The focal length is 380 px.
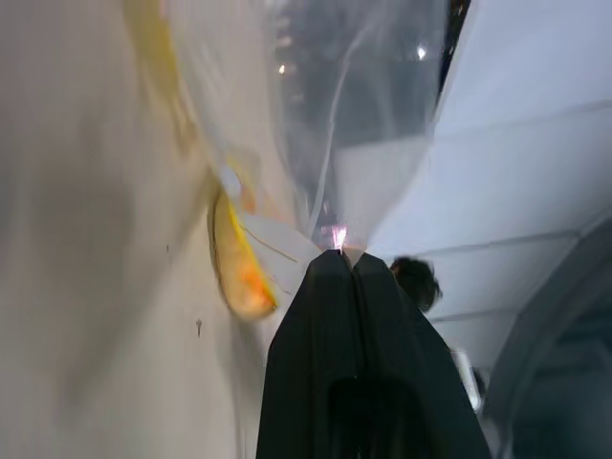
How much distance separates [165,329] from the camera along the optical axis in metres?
0.158

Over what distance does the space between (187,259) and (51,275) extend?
0.309ft

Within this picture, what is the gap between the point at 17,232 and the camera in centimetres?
9.0

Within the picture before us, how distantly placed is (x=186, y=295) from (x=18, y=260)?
0.099 m

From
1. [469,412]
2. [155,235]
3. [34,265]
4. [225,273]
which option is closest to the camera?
[469,412]

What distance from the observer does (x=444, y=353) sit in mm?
63

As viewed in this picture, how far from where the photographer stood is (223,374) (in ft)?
0.741

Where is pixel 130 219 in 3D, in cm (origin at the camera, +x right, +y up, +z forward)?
(-6.5, 0.5, 14.0)

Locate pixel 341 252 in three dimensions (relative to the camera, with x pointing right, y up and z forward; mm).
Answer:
(9, -4, 88)

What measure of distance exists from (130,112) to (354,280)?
12.2cm

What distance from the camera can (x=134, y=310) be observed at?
0.446ft

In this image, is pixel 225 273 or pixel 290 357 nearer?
pixel 290 357

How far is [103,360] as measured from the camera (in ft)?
0.381

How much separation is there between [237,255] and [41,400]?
14.6 centimetres

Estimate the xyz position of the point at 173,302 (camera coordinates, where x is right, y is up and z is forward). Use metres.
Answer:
(-0.058, -0.031, 0.168)

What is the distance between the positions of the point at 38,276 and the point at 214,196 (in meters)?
0.164

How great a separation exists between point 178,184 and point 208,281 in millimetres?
63

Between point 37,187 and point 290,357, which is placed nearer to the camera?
point 290,357

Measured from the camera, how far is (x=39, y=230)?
9.7 centimetres

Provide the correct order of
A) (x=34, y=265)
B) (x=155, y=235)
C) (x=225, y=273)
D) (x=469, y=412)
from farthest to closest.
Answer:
(x=225, y=273)
(x=155, y=235)
(x=34, y=265)
(x=469, y=412)

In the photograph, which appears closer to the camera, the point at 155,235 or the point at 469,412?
the point at 469,412

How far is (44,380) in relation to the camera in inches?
3.66

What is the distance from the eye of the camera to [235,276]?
0.235m
